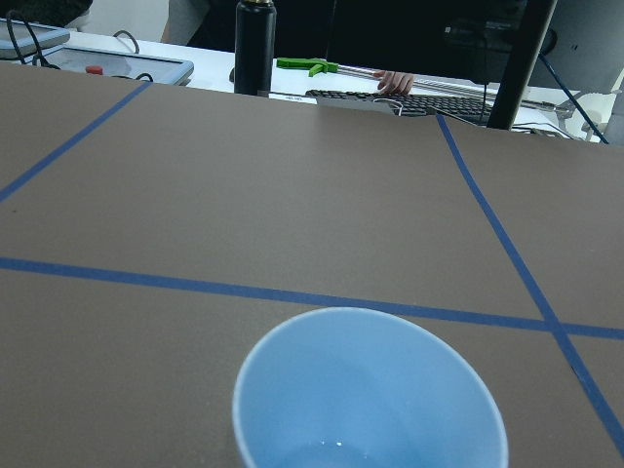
**camera to the point at [545, 283] distance pls
a) 74 mm
b) 332 mm
c) 201 mm
d) 122 mm**
b) 332 mm

**The point at [355, 184] further away than the point at [481, 56]?
a) Yes
b) No**
b) No

**How far from the camera would you say the point at [573, 59] is?
a) 725 mm
b) 1464 mm
c) 1030 mm
d) 510 mm**
a) 725 mm

**Camera distance of the point at [581, 450]?
a) 411 mm
b) 217 mm**
b) 217 mm

**In this image, is the point at [190, 314] over 100 mm away from the camera?
a) No
b) Yes**
b) Yes

**From this vantage point, how far off is the point at [210, 394]?
a) 217 mm
b) 340 mm**
a) 217 mm

**Next, the distance between the point at [545, 283] and the point at [355, 184].
a) 329 mm
b) 182 mm**
b) 182 mm

